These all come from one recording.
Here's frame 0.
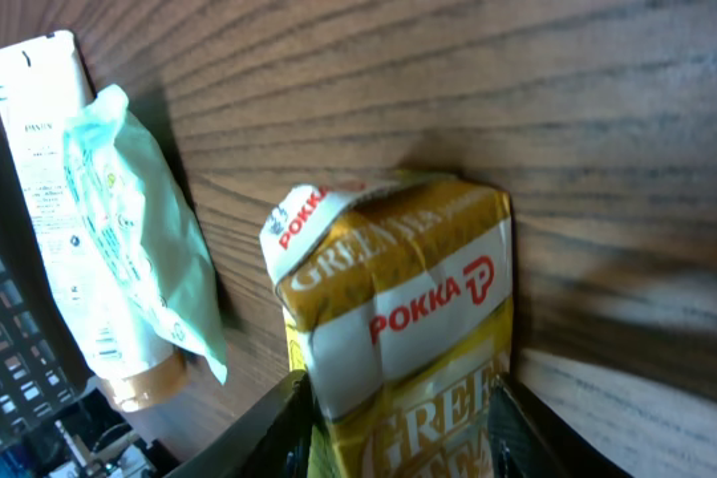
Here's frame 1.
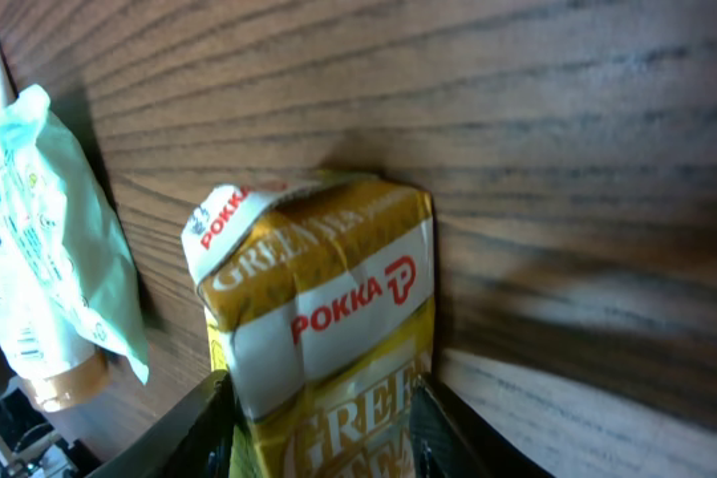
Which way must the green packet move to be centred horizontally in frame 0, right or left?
right
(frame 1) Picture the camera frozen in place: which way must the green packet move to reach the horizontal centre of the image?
right
